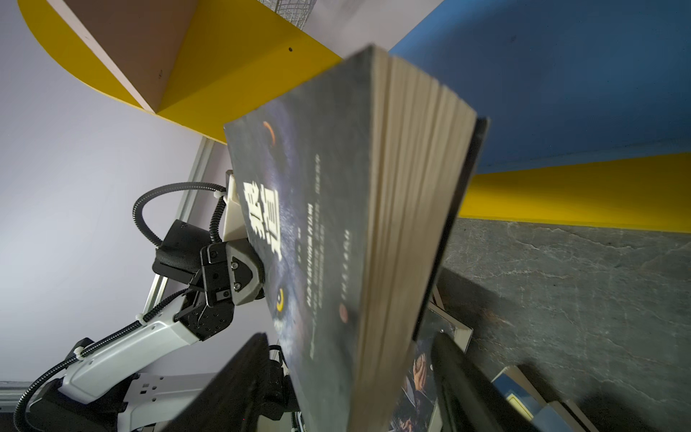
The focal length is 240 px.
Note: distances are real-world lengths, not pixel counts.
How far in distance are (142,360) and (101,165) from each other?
490 millimetres

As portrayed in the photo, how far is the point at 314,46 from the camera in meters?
0.390

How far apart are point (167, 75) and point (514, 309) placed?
471 mm

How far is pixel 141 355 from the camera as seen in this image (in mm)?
347

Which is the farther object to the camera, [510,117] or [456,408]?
[510,117]

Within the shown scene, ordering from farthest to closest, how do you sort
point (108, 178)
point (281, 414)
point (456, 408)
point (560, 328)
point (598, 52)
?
1. point (108, 178)
2. point (281, 414)
3. point (560, 328)
4. point (598, 52)
5. point (456, 408)

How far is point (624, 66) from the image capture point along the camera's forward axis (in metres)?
0.118

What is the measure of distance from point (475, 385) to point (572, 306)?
22.2 centimetres

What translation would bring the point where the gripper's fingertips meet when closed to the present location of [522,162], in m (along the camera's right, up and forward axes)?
(0.108, 0.077, 0.055)

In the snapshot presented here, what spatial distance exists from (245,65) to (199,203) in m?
0.454

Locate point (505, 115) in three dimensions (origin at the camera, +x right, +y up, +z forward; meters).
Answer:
(0.107, 0.060, 0.166)

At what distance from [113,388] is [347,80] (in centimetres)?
56.1

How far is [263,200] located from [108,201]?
72.6cm

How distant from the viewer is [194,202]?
662 mm

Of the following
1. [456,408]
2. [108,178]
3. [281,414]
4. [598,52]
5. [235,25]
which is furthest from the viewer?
[108,178]

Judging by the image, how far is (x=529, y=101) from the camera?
0.503ft

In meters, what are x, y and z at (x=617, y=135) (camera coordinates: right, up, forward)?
(0.126, 0.032, 0.113)

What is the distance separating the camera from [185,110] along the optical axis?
313mm

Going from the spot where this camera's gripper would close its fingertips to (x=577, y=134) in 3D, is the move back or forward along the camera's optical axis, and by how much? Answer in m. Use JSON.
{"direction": "forward", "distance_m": 0.032}

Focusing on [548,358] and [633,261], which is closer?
[633,261]

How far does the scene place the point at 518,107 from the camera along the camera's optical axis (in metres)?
0.159

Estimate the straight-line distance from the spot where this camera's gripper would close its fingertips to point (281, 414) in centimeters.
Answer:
50.1

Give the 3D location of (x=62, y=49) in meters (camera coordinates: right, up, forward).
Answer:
(-0.312, 0.161, 0.262)

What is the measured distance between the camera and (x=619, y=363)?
0.183 meters

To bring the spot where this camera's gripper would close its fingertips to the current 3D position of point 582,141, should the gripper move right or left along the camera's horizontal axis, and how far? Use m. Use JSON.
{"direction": "right", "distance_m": 0.121}

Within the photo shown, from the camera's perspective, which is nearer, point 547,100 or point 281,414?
point 547,100

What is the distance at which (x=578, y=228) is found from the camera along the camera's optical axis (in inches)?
8.92
